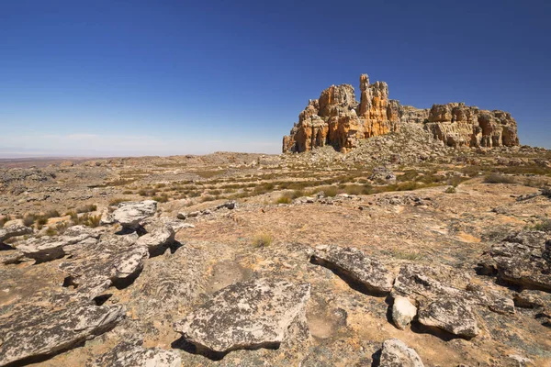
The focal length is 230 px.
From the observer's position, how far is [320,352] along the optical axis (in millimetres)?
3299

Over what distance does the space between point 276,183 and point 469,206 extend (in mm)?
18876

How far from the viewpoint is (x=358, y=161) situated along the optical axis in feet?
191

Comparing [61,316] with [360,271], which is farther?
[360,271]

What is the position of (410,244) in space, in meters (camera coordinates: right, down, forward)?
(4.15, 1.87, 6.96)

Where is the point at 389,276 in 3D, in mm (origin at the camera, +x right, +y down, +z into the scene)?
(2344, 1911, 4652)

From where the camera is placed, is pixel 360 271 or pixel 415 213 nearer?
pixel 360 271

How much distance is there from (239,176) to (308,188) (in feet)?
64.6

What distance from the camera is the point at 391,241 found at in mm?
7098

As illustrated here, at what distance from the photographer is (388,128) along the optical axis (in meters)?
76.6

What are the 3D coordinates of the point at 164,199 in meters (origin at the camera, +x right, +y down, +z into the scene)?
(-9.58, 1.39, 19.66)

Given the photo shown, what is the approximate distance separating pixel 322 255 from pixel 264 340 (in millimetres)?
2808

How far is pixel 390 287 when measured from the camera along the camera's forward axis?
445 centimetres

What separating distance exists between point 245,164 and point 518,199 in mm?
61595

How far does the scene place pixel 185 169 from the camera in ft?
197

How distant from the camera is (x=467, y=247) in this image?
7.01 m

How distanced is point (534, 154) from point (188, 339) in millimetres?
93448

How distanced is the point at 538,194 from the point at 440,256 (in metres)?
10.3

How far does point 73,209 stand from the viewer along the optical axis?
56.1ft

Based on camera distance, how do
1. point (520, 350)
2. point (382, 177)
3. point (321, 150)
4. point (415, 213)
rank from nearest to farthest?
point (520, 350) < point (415, 213) < point (382, 177) < point (321, 150)

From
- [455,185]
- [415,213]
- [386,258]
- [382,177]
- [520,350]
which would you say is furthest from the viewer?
[382,177]

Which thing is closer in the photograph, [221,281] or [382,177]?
[221,281]

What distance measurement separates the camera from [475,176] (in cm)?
2322
